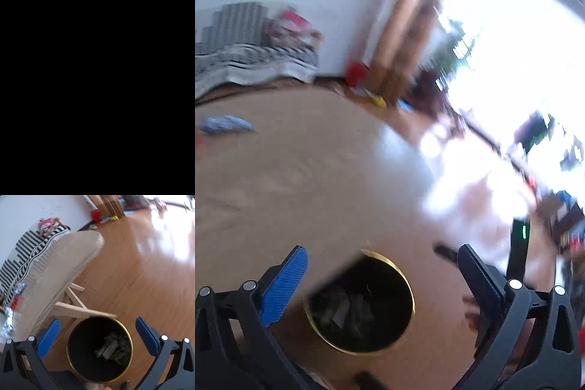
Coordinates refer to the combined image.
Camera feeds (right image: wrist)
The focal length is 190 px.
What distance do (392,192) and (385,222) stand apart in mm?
65

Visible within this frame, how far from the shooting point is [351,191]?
0.273m

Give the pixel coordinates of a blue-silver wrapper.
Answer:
(225, 123)

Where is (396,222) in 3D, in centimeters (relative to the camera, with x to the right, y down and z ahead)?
(1.0, 4.0, 26.8)

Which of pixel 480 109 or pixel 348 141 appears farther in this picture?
pixel 480 109

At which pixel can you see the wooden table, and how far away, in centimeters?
(274, 186), 21.9 centimeters

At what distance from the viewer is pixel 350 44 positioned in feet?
5.461

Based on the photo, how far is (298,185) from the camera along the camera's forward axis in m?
0.238

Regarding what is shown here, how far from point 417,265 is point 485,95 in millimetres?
2887

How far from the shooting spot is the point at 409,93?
2.304 m

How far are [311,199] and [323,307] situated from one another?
1.273 ft

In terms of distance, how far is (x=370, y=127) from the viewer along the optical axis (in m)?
0.435

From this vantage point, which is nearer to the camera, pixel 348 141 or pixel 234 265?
pixel 234 265

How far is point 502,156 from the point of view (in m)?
2.744

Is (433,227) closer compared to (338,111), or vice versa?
(338,111)

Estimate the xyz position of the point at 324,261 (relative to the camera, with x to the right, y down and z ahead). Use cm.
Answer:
(-7.2, 7.4, 18.7)

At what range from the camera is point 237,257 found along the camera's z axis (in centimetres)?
13.8

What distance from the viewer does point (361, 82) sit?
2.057 metres

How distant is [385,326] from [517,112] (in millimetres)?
3248
